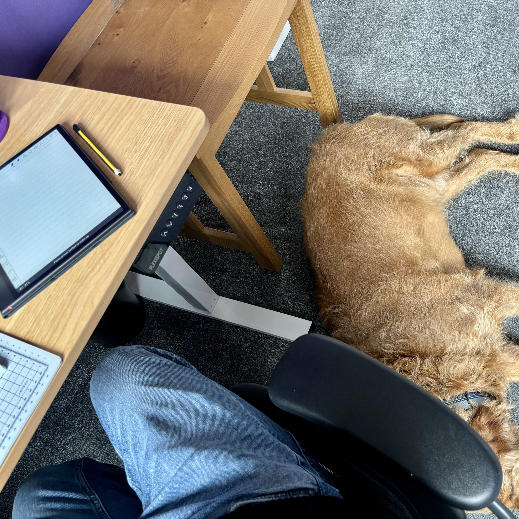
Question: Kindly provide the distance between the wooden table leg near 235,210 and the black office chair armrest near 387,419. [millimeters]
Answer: 469

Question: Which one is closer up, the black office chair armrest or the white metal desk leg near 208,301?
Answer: black office chair armrest

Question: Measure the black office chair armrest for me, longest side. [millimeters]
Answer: 259

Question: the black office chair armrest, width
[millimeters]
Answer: 78

